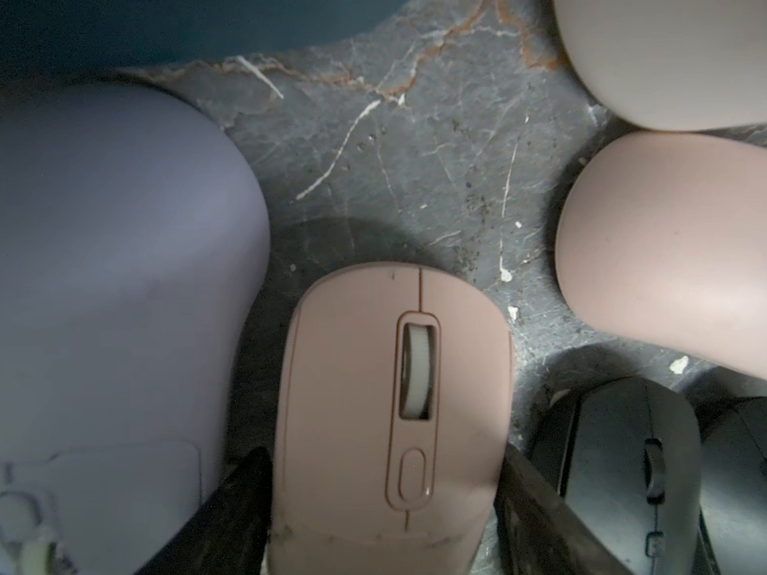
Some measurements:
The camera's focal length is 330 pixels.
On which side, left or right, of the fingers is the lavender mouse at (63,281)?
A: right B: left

B: left

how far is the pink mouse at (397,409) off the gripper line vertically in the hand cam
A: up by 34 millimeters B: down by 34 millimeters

A: up by 34 millimeters

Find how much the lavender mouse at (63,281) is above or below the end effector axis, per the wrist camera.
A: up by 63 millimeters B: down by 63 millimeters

A: up by 63 millimeters

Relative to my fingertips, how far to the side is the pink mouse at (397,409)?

right by 3 millimeters

